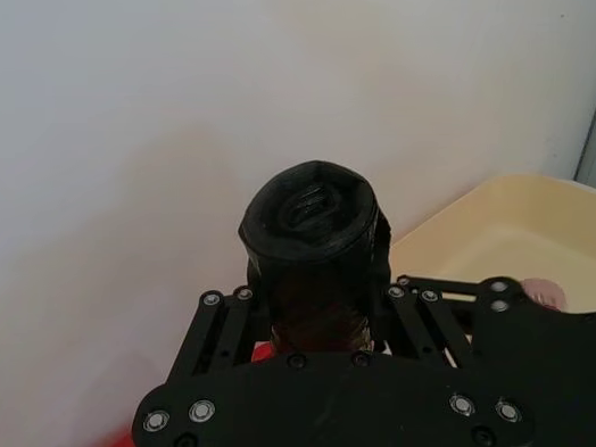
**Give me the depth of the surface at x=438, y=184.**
The depth is 456 mm.

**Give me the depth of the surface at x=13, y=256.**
The depth is 209 mm.

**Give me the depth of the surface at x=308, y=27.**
The depth is 263 mm.

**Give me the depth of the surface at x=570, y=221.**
The depth is 496 mm.

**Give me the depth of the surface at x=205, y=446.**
The depth is 97 mm.

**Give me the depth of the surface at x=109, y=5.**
The depth is 188 mm.

